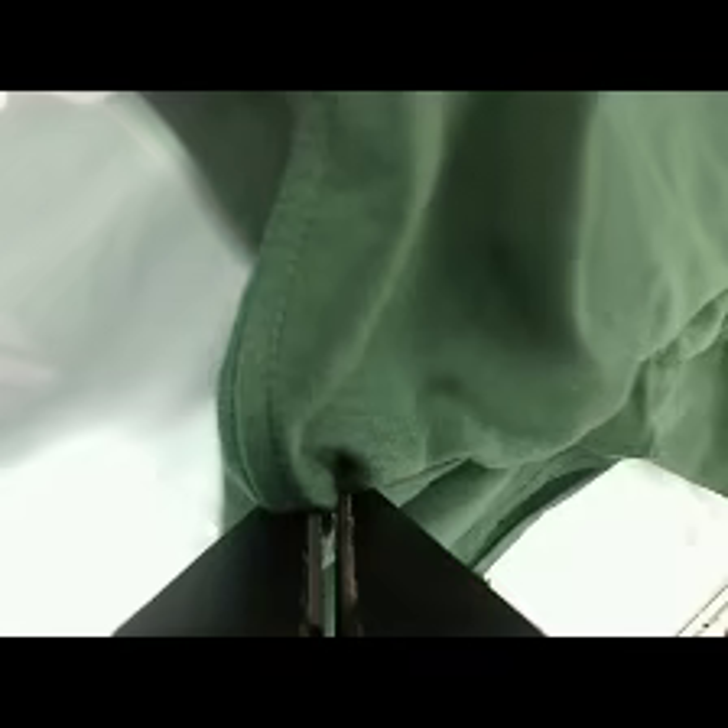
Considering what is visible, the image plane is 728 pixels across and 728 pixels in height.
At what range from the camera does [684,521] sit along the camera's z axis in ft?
1.28

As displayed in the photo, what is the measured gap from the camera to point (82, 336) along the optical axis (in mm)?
159

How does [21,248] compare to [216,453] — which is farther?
[216,453]

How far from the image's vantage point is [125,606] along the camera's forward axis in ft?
0.60

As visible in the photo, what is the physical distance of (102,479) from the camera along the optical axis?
0.17m

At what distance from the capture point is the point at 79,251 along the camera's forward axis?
153 mm

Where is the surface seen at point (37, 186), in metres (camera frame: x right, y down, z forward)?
(-0.056, -0.035, 0.144)

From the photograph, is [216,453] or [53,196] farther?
[216,453]

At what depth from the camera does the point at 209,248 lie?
172 millimetres

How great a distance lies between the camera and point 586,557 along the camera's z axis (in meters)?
0.33

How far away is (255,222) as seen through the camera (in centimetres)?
17.3

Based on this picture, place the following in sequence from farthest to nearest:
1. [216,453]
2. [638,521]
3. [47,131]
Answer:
1. [638,521]
2. [216,453]
3. [47,131]

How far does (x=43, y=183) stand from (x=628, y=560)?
0.31 metres

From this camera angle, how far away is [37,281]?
150 mm

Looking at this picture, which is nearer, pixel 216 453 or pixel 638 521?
pixel 216 453

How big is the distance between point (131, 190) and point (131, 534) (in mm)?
78

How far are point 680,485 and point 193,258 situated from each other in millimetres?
294

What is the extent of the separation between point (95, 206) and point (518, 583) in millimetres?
216

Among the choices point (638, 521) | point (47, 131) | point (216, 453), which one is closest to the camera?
point (47, 131)

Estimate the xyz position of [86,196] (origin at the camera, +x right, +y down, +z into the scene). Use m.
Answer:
(-0.049, -0.035, 0.151)

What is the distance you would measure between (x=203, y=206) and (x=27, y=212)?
38mm

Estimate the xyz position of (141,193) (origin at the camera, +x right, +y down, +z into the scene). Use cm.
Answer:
(-4.0, -3.7, 15.8)

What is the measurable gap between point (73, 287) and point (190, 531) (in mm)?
68
